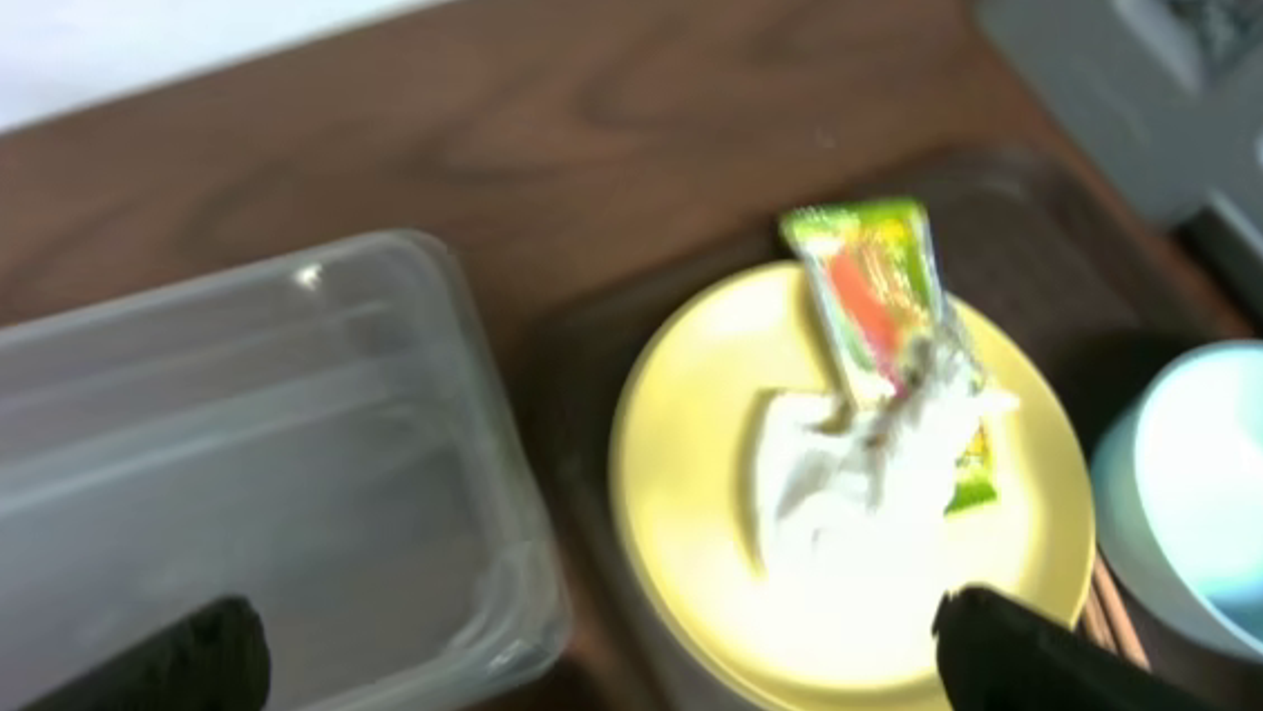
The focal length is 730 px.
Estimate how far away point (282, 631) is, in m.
0.266
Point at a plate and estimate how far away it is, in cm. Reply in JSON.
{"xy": [821, 653], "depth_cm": 27.3}
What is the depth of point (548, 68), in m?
0.381
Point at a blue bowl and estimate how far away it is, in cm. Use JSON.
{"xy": [1199, 461], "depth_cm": 30.4}
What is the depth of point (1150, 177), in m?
0.348
